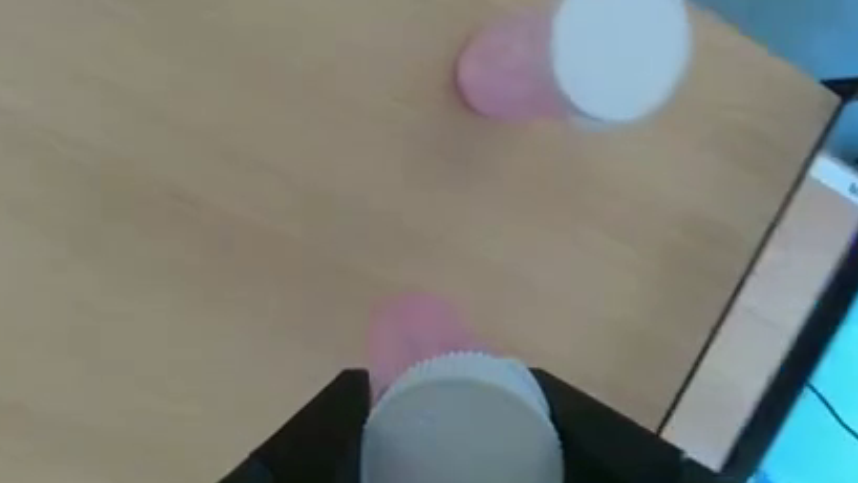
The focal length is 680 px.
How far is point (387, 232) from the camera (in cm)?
18.0
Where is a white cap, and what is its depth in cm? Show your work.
Location: (460, 450)
Edge pixels: (361, 464), (561, 464)
Size in the image = 561 − 361 = 200 px
True size ≈ 2.4 cm
Depth = focal length × true size / size in the image = 680 × 2.4 / 200 = 8.2 cm
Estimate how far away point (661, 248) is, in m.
0.20
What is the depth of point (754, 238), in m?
0.20
